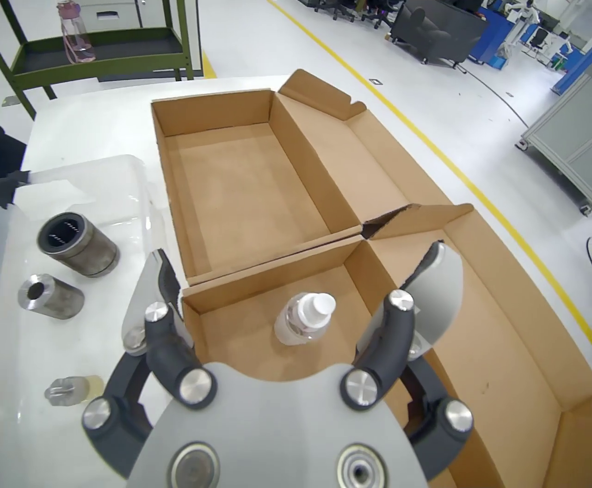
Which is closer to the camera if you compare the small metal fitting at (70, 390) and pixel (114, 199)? the small metal fitting at (70, 390)
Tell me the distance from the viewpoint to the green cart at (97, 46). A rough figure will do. 0.87 meters
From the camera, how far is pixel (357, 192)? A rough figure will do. 0.31 meters
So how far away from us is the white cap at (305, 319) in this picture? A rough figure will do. 0.16 meters
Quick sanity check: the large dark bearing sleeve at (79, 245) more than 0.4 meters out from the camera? no
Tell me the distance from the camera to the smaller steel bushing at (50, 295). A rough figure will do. 0.20 meters
